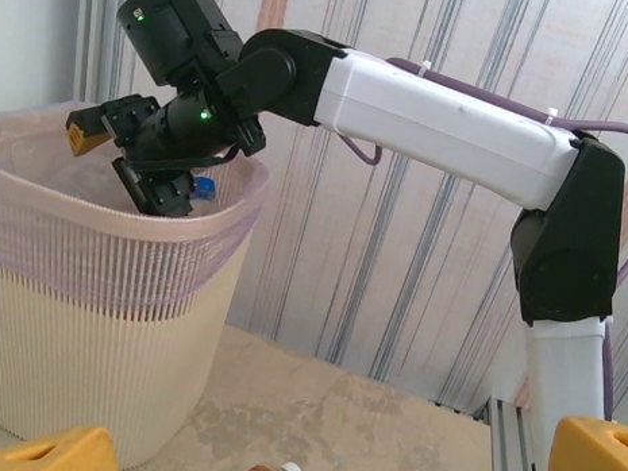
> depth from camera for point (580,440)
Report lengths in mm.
79mm.
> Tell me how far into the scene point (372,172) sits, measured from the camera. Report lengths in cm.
74.9cm.
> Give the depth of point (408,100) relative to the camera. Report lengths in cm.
36.4cm.
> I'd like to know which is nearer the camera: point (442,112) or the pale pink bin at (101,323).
Point (442,112).
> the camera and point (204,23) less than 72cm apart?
Yes.
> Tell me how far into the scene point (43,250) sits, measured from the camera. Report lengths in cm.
42.0cm.
